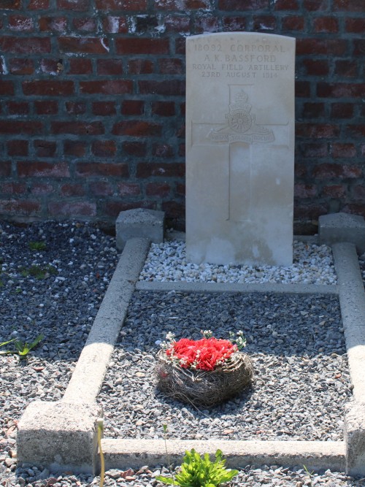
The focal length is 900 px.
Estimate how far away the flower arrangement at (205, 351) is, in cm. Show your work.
Endpoints: (166, 346), (238, 351)
True span ≈ 30.0 cm
Apparent span = sqrt((238 - 166)^2 + (351 - 346)^2) = 72 px
Depth = focal length * true span / apparent span = 900 * 30.0 / 72 = 375.0 cm
